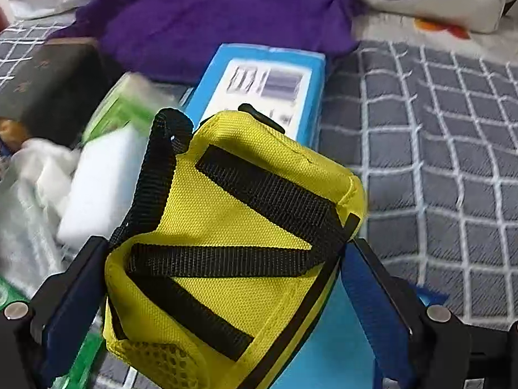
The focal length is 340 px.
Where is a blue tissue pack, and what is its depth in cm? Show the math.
Pixel: (281, 81)
Edges: (201, 79), (320, 101)
Size in pixels = sqrt((320 - 201)^2 + (101 - 79)^2) = 121 px
Actual size ≈ 8.9 cm
Distance = focal length * actual size / size in pixels = 340 * 8.9 / 121 = 25.0 cm
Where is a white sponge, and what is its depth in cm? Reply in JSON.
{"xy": [104, 182], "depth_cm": 20.2}
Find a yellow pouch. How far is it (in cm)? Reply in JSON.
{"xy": [221, 265], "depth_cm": 10.4}
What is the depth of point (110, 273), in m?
0.097
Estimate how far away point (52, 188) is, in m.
0.223
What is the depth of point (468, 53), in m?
0.331
